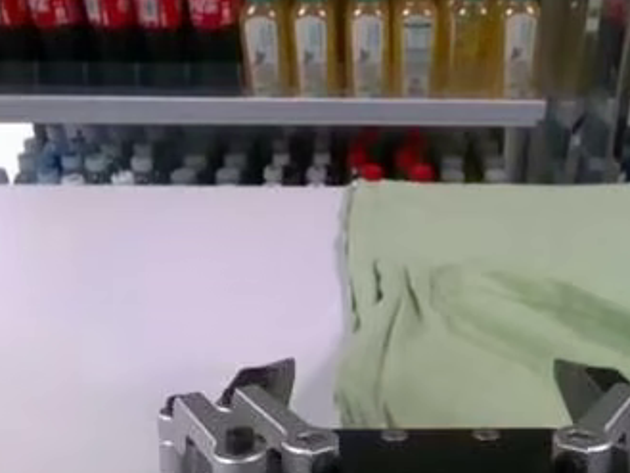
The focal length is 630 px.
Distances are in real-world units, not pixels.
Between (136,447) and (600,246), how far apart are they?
0.930ft

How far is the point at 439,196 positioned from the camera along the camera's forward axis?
44.3cm

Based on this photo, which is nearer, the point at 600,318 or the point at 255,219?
the point at 600,318

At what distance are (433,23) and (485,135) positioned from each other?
0.315 meters

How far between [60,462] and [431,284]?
0.640 ft

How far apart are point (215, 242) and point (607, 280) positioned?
235 millimetres

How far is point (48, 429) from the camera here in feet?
0.882

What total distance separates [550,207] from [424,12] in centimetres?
52.3

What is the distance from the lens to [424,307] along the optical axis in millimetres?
328

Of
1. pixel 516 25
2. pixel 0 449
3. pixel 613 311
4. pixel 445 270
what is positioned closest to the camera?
pixel 0 449

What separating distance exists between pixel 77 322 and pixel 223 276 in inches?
3.03

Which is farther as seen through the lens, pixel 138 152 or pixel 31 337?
pixel 138 152

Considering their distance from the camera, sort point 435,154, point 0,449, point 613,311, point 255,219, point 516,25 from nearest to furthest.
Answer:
point 0,449, point 613,311, point 255,219, point 516,25, point 435,154

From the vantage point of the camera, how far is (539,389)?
0.273m

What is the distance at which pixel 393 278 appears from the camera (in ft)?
1.157

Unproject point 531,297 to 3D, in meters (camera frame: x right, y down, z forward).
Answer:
(0.119, 0.034, 0.334)

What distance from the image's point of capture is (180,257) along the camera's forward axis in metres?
0.383

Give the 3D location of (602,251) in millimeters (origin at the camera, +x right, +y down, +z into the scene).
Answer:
(178, 10, 370)

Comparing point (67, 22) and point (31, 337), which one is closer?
point (31, 337)

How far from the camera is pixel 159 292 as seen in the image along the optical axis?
352 mm

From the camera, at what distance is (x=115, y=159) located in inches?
43.05

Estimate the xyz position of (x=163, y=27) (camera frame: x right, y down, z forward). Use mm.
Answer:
(-206, -290, 893)

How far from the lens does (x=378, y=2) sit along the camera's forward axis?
2.830 feet
